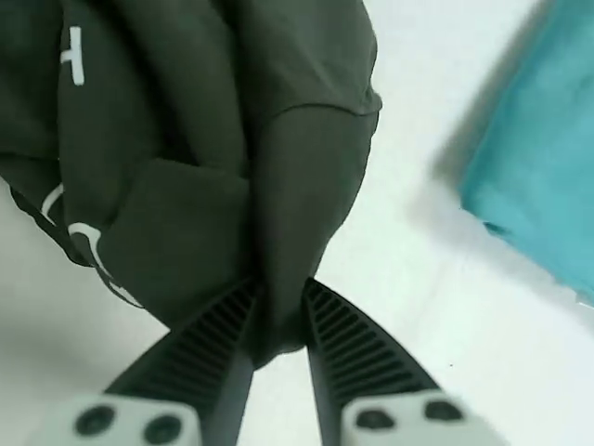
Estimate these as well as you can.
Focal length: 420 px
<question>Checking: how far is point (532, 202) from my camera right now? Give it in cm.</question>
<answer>18.1cm.</answer>
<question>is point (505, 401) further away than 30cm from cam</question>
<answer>No.</answer>
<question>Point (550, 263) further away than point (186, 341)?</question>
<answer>Yes.</answer>
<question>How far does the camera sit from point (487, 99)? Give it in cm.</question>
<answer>20.1cm.</answer>
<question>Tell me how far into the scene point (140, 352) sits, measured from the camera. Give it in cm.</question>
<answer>22.1cm.</answer>
